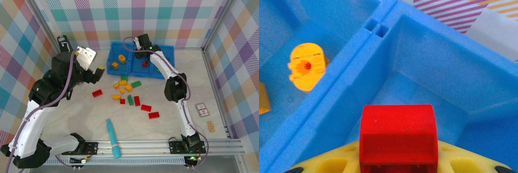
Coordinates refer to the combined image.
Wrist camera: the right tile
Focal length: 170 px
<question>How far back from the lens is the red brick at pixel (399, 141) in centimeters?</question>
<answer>6.8 cm</answer>
